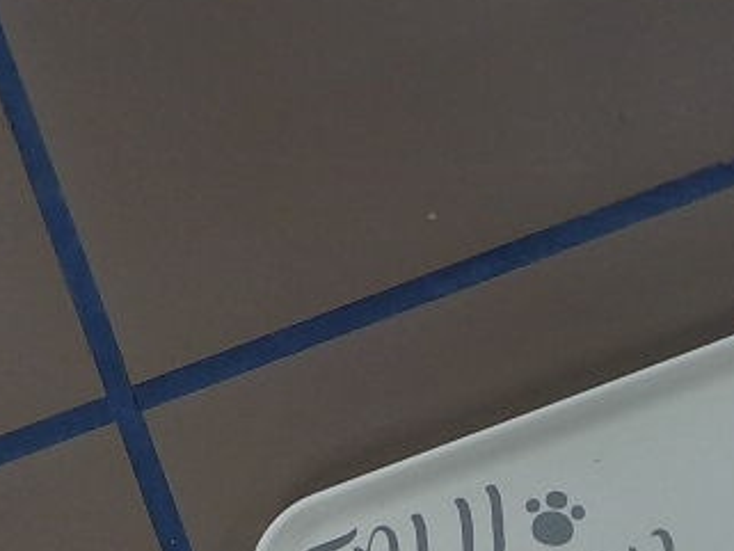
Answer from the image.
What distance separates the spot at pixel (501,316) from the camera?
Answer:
384 mm
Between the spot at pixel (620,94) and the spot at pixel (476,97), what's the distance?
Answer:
53 mm
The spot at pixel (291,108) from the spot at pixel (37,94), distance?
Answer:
93 mm
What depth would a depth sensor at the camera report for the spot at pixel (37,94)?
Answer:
398 mm
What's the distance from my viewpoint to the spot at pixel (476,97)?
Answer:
398 mm
